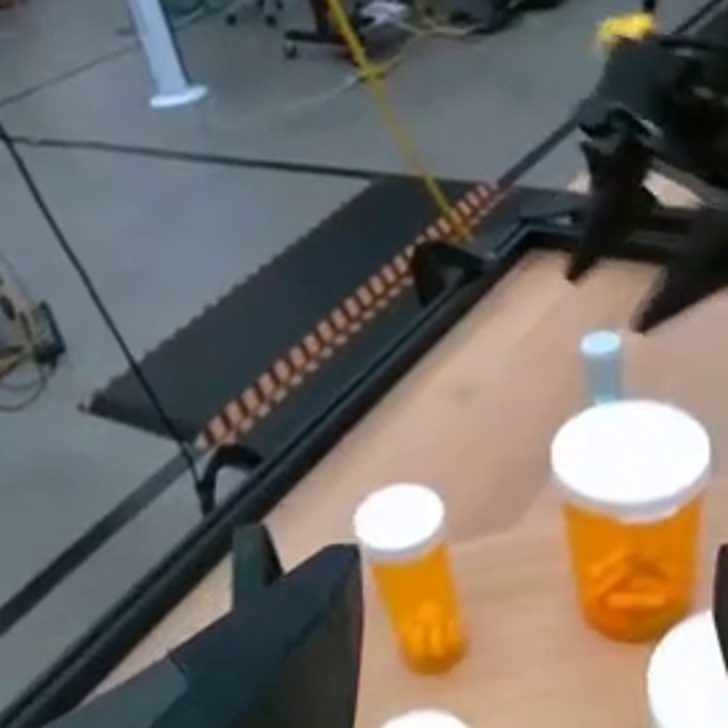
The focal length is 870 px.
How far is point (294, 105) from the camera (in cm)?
413.4
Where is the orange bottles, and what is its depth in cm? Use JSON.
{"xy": [628, 516], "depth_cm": 23.7}
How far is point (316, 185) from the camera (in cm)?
331.1
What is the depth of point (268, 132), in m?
3.878
